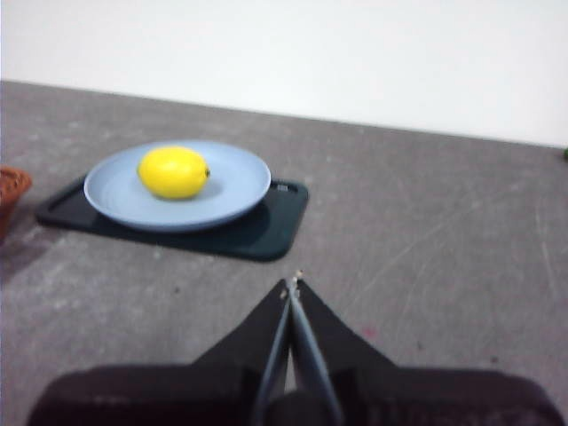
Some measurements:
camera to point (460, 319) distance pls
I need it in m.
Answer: about 0.326 metres
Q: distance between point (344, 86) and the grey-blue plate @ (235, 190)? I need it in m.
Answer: about 0.375 metres
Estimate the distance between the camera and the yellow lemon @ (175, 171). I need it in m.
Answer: about 0.414 metres
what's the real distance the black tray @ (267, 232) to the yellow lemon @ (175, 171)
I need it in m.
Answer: about 0.115 metres
